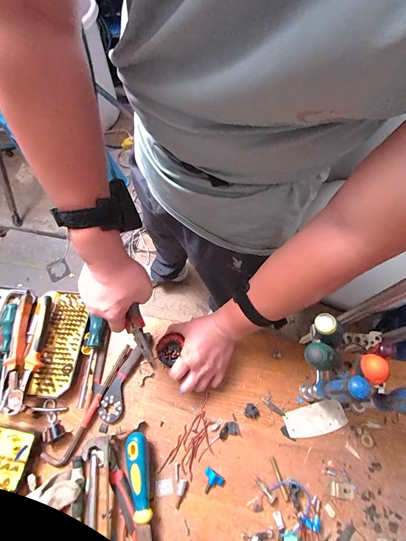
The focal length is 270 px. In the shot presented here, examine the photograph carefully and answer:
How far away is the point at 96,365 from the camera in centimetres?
48.7

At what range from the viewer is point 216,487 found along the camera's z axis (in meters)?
0.414

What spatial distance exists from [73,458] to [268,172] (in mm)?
513

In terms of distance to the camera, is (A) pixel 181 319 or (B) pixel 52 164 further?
(A) pixel 181 319

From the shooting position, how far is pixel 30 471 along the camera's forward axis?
1.387 ft

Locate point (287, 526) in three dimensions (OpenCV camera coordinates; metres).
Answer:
(0.122, 0.371, 0.389)

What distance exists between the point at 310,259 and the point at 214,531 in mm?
418

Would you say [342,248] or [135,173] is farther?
[135,173]

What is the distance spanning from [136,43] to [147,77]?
0.091ft

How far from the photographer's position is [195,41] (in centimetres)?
19.8

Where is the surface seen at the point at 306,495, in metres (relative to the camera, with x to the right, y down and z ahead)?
(0.156, 0.338, 0.404)

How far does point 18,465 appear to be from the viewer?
407 mm

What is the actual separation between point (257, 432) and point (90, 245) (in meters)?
0.388

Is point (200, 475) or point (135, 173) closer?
point (200, 475)

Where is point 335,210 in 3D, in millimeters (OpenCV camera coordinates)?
(129, -58, 262)

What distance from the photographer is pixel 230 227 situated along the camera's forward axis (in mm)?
419

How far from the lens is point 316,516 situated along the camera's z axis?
392 millimetres

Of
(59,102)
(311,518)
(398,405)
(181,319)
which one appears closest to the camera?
(59,102)

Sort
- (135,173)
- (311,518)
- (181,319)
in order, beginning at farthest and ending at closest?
(181,319) → (135,173) → (311,518)

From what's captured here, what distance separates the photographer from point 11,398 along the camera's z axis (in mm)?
430

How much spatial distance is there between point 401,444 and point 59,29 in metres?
0.685

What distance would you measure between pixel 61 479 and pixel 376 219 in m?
0.545

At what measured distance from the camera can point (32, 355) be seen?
1.481ft
